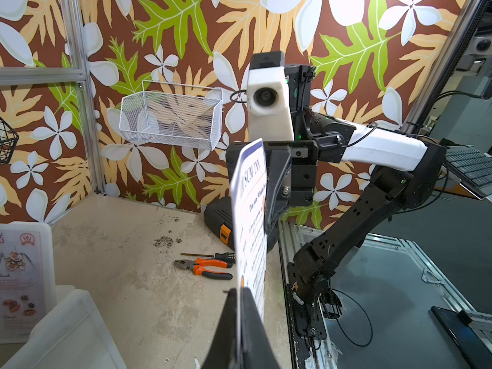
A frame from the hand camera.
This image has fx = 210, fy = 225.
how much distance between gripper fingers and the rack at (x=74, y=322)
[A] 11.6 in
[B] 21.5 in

A

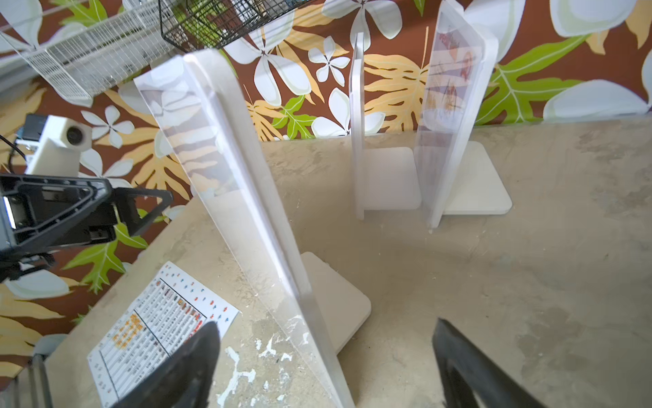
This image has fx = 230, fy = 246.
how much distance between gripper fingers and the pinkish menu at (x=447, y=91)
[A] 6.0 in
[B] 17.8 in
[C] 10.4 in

C

